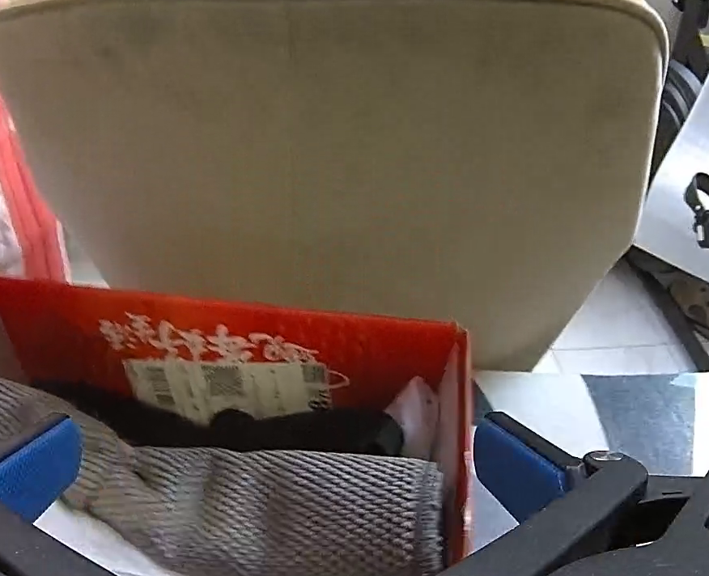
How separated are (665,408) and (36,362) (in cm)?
47.7

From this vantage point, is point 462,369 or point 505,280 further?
point 505,280

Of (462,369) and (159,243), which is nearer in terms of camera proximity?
(462,369)

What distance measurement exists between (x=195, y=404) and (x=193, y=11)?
0.232 meters

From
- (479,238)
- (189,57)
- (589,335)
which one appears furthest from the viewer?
(589,335)

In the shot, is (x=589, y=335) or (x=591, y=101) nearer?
(x=591, y=101)

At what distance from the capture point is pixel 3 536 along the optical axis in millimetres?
61

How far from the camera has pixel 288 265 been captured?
391 mm

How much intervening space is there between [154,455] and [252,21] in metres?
0.204

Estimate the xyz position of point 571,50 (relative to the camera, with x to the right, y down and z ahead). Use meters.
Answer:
(0.110, -0.115, 0.269)

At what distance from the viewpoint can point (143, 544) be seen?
219mm

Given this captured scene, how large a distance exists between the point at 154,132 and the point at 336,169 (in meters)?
0.105

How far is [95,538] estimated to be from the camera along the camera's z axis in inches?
8.42

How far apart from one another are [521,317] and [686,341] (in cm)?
104.7

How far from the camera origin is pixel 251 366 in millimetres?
342

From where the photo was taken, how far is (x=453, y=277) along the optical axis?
1.318ft

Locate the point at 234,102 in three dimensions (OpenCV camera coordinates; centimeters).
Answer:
(-6.0, -9.5, 29.6)

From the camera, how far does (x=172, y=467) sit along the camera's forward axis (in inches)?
9.75

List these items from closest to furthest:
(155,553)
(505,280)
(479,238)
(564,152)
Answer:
(155,553)
(564,152)
(479,238)
(505,280)

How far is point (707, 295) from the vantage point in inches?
49.38

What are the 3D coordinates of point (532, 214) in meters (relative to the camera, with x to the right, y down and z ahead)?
(0.111, -0.045, 0.365)

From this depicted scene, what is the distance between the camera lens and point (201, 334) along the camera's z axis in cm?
33.6

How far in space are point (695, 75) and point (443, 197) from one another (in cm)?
111.7
